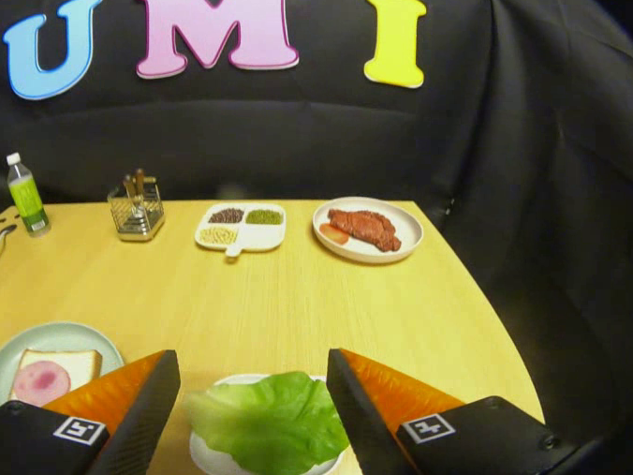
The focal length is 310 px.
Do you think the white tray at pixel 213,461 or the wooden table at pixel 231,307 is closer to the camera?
The white tray

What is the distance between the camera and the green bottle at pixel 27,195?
426mm

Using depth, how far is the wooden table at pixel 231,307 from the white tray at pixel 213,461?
232mm

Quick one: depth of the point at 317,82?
587mm

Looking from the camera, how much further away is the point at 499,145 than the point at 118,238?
145mm

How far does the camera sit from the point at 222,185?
697mm

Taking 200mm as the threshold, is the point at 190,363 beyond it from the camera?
Yes

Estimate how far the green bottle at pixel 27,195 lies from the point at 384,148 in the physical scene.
826mm

